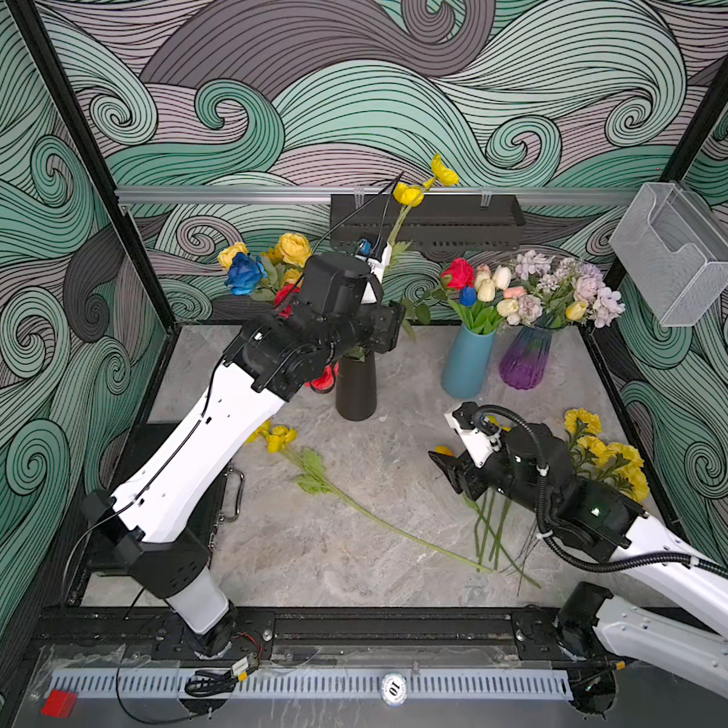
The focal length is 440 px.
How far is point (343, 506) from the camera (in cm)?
90.4
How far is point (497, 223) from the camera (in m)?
0.968
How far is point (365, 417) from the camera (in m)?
1.029
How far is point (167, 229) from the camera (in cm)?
106.1
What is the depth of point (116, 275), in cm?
102.7
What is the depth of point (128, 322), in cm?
107.4
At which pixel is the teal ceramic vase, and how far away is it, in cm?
(468, 358), 96.6 cm
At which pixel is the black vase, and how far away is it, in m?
(355, 393), 1.012 m
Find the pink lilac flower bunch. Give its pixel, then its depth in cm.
(559, 289), 90.6 cm
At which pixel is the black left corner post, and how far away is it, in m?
(139, 261), 1.087 m
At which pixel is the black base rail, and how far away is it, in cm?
(546, 630), 75.0 cm
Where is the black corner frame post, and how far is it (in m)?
(606, 290), 0.880 m
